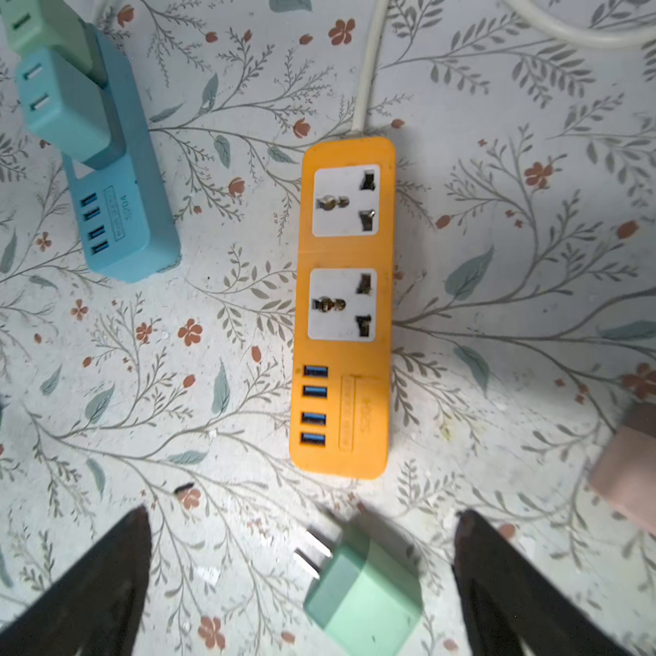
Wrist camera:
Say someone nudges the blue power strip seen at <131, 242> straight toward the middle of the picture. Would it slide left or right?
Right
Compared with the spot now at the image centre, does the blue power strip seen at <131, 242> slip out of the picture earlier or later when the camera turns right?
Earlier
